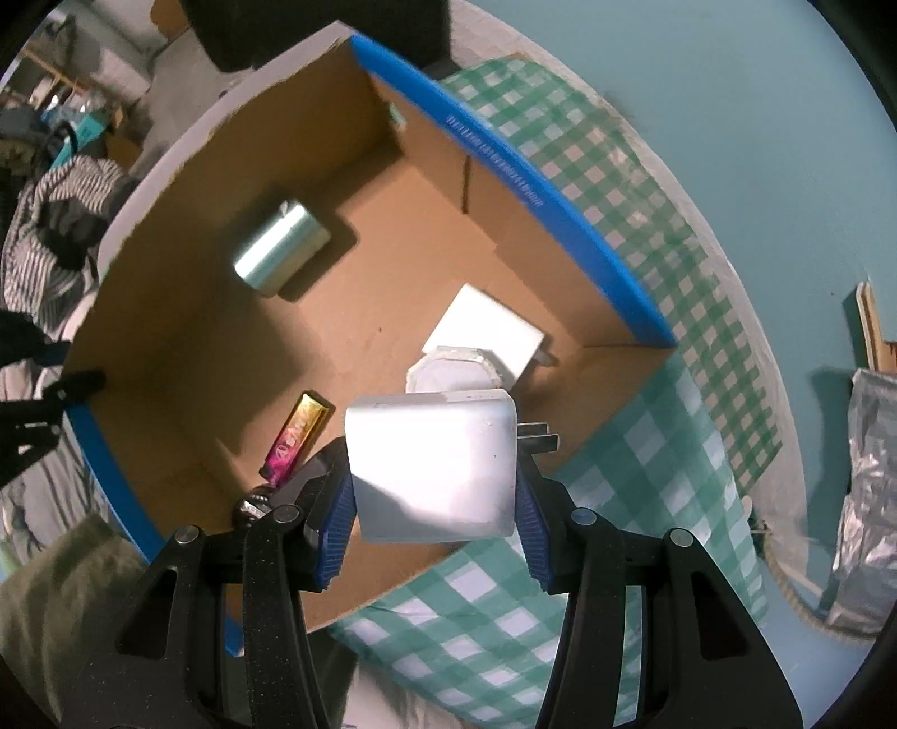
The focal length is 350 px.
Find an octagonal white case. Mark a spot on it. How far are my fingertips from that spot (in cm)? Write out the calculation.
Where the fingertips would meet: pixel (438, 458), depth ~ 12.9 cm
Octagonal white case: pixel (454, 373), depth ~ 17.4 cm
Ahead = object depth - fingertip depth = 17.4 - 12.9 = 4.5 cm
Right of the fingertips ~ 0.9 cm
Down from the fingertips ~ -3.1 cm
Total distance = sqrt(ahead**2 + right**2 + down**2) = sqrt(4.5**2 + 0.9**2 + (-3.1)**2) = 5.5 cm
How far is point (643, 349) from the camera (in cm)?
13.7
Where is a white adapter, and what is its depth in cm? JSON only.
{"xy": [488, 331], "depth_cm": 19.3}
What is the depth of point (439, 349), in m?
0.179
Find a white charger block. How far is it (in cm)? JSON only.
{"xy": [432, 466], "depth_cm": 9.4}
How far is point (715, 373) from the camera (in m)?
0.528
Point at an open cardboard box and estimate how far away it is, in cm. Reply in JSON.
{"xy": [393, 169], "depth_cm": 22.0}
